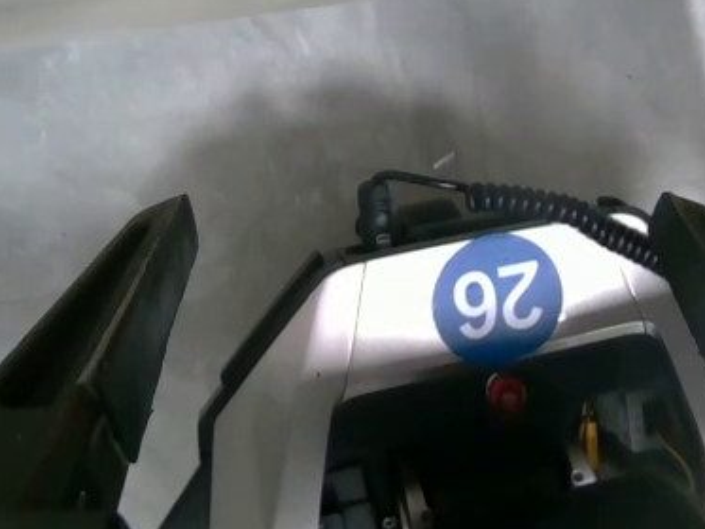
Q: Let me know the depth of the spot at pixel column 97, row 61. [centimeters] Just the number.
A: 58.6
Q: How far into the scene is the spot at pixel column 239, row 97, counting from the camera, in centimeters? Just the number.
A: 61.4
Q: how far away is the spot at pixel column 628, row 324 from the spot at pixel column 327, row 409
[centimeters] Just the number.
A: 23.4
